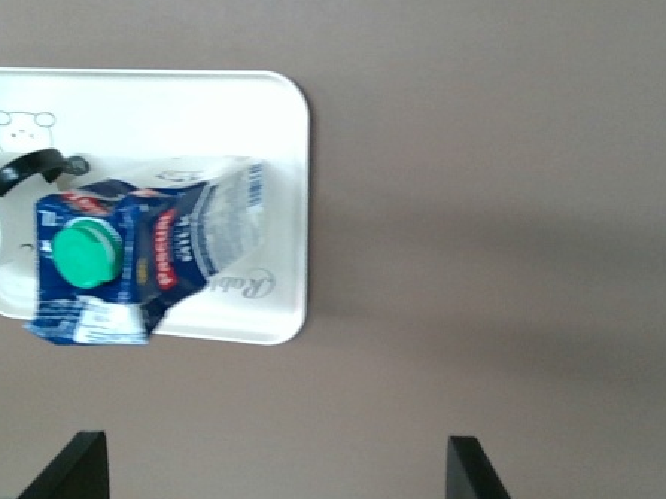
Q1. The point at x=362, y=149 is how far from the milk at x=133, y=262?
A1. Approx. 21.6 centimeters

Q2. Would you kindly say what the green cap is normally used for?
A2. Closing the carton's opening.

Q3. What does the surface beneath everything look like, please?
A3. A plain, brownish-grey surface.

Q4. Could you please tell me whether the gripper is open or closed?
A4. It is open.

